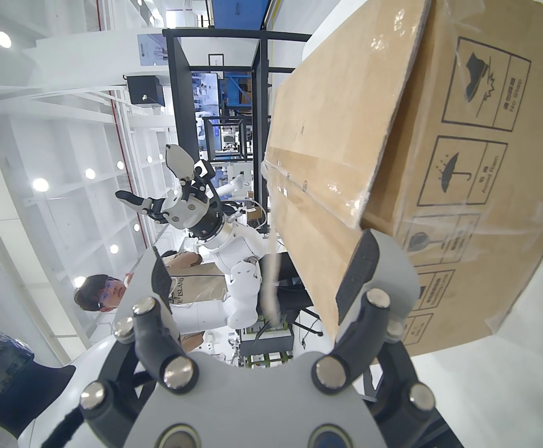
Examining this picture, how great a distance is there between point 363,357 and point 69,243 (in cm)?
488.6

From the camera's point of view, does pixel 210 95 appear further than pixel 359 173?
Yes

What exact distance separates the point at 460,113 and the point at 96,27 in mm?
5483

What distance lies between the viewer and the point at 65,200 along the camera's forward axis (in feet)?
11.161

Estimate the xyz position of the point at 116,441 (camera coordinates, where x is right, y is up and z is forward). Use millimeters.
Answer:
(-39, -57, 49)

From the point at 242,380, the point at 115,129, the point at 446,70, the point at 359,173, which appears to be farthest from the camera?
the point at 115,129

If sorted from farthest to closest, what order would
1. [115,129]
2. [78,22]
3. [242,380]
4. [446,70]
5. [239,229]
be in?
[115,129], [78,22], [239,229], [446,70], [242,380]

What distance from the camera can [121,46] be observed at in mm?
2665

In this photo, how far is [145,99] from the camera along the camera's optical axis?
3.013 m

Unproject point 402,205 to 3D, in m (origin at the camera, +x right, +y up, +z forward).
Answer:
(0.068, 0.010, 0.100)

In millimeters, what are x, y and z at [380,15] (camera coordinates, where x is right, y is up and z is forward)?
(58, 106, 91)

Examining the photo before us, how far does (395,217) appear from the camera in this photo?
0.104 metres

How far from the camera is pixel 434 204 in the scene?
4.03 inches

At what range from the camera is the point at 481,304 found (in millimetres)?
151

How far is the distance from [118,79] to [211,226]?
3896 mm

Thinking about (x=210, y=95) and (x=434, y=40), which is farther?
(x=210, y=95)

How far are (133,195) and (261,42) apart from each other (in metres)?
0.771

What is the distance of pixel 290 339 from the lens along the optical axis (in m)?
2.549

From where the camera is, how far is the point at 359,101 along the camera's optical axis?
0.110 meters

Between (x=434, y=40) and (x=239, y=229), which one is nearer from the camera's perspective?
(x=434, y=40)

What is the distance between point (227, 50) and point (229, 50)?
0.042m

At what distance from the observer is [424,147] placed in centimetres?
8.8

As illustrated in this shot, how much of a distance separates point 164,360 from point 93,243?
16.791 feet
